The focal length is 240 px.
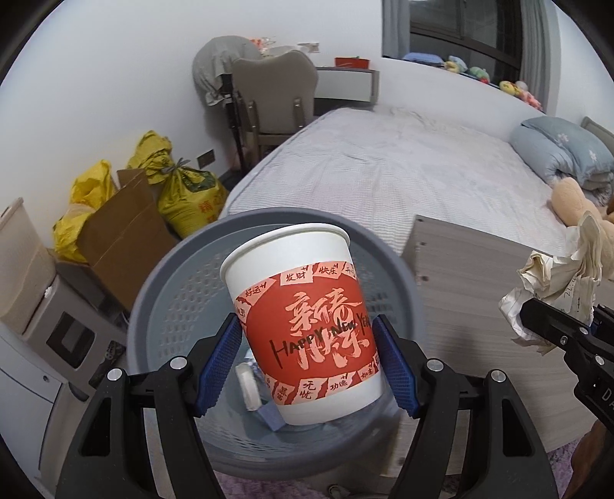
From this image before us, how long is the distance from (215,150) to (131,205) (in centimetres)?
94.7

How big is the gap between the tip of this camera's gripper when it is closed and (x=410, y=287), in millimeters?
103

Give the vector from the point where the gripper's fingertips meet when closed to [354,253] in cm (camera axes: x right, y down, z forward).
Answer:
(5.2, -3.9, 12.3)

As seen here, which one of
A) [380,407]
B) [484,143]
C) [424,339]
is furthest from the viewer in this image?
[484,143]

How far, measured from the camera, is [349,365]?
0.08 meters

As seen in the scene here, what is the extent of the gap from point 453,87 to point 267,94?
50.66 inches

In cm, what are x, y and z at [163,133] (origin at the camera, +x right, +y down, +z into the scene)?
(-79.7, -68.6, 99.5)

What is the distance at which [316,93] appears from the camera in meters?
1.16

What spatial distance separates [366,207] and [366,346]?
0.43 m

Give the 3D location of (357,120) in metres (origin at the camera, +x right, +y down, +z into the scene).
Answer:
(0.245, -0.666, 0.994)

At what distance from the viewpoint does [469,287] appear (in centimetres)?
22.1

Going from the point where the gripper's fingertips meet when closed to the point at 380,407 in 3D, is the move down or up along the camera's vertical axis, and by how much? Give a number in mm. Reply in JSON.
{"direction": "down", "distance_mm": 63}

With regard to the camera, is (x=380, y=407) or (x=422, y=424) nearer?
(x=422, y=424)

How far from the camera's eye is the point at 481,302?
0.674 feet

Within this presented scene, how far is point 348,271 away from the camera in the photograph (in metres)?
0.10

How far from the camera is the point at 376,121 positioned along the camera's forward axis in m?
1.00

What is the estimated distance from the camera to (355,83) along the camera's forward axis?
1.04 meters

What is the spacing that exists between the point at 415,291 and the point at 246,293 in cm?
14.5

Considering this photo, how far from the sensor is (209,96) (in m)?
1.07

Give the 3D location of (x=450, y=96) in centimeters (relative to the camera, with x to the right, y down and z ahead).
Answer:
(101.3, -113.5, 114.7)

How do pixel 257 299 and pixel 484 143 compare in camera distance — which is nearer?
pixel 257 299

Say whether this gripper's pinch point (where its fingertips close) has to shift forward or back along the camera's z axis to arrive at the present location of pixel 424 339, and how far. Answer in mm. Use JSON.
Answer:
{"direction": "forward", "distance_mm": 23}

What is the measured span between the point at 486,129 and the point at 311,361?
1972mm

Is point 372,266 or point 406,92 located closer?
point 372,266

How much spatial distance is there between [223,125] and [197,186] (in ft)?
2.16

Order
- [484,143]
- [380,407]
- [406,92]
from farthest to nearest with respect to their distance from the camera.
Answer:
[406,92] → [484,143] → [380,407]

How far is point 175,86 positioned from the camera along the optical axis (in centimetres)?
92.6
